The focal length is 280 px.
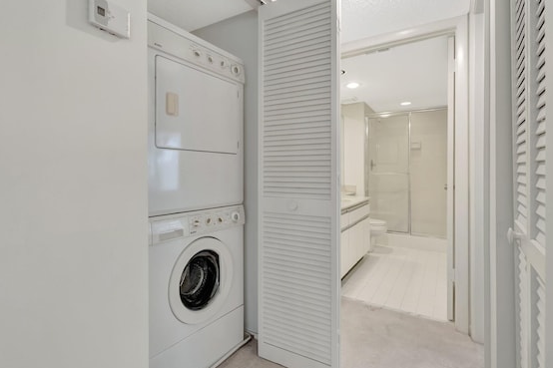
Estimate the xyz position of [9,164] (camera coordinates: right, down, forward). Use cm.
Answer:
(-68, -5, 67)

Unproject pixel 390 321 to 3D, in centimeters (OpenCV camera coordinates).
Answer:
(86, 104, 221)

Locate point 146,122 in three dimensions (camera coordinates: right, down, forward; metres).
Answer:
(-0.48, -0.23, 0.98)

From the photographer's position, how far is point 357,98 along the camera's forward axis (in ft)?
13.1

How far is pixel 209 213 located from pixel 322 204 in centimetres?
64

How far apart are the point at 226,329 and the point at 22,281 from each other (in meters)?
1.27

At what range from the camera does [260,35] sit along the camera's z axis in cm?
168

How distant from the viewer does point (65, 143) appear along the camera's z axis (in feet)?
2.51

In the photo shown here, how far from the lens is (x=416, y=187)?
4632 mm

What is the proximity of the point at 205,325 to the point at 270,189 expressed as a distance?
0.85 metres

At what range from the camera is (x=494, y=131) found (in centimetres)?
107

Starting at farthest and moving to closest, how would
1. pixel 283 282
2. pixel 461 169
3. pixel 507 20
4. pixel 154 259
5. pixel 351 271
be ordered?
pixel 351 271
pixel 461 169
pixel 283 282
pixel 154 259
pixel 507 20

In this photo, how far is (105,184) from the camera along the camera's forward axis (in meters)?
0.87

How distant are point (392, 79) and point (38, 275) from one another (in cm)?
350

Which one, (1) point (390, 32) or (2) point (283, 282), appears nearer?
(2) point (283, 282)

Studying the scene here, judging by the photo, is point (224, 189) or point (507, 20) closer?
point (507, 20)

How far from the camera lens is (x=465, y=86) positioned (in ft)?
6.57

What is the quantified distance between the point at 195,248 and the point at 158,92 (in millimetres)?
830

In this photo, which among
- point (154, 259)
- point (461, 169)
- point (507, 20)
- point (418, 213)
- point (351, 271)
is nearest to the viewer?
point (507, 20)

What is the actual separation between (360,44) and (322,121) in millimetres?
1201

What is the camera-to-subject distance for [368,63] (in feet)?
9.06

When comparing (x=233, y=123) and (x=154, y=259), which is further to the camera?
(x=233, y=123)

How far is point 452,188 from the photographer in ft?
7.20
